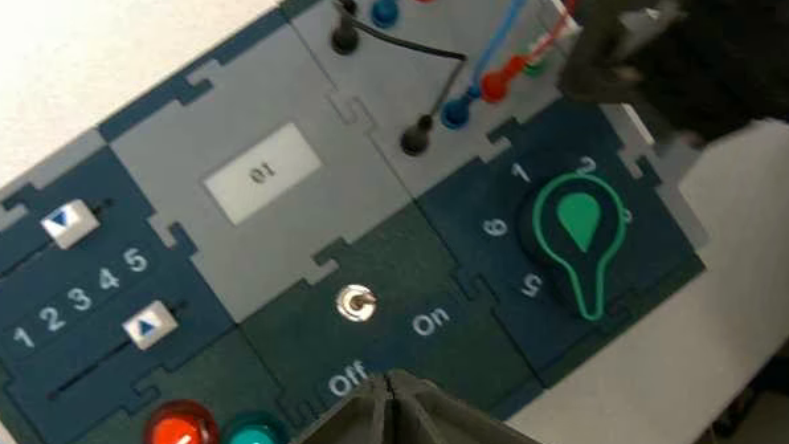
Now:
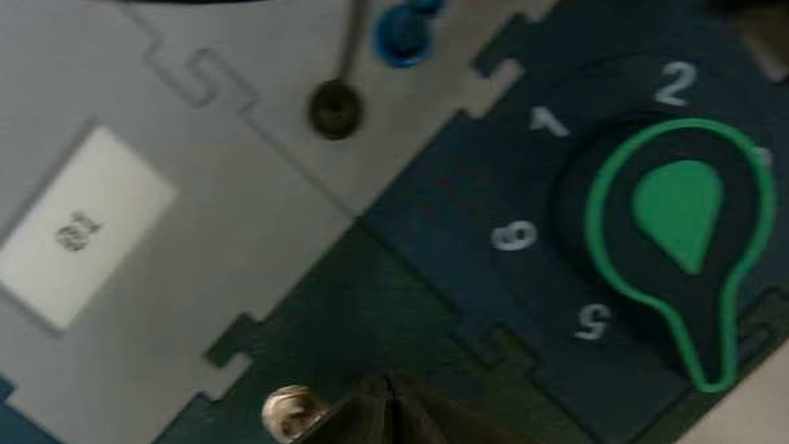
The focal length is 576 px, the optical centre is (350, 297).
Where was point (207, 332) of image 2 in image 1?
[317, 242]
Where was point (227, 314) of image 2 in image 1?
[331, 235]
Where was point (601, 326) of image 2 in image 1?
[536, 289]
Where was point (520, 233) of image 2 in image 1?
[498, 226]
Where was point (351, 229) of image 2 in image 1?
[409, 204]
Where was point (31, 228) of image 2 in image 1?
[238, 165]
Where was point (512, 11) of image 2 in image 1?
[511, 115]
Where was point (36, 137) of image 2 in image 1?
[258, 119]
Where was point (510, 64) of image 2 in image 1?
[504, 140]
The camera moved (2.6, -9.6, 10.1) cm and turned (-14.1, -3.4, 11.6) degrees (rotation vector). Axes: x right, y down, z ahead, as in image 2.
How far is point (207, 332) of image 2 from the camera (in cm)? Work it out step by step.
In image 1: (317, 242)
Lens distortion: small
Without the rotation = (317, 242) rotated by (14.1, 3.4, -11.6) degrees = (324, 99)
Disparity in y = 99 - 332 = -233 px
Pixels from centre = 99 - 297 = -198 px
Depth = (focal length * move down - pixels from centre * move ahead) / disparity = (576 * (-9.6) - (-198) * 10.1) / (-233) = (-5529.6 - (-1999.8)) / (-233) = -3529.8 / (-233) = 15.1 cm
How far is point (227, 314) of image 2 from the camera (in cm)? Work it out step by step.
In image 1: (331, 235)
Lens distortion: small
Without the rotation = (331, 235) rotated by (14.1, 3.4, -11.6) degrees = (337, 88)
Disparity in y = 88 - 314 = -226 px
Pixels from centre = 88 - 297 = -209 px
Depth = (focal length * move down - pixels from centre * move ahead) / disparity = (576 * (-9.6) - (-209) * 10.1) / (-226) = (-5529.6 - (-2110.9)) / (-226) = -3418.7 / (-226) = 15.1 cm
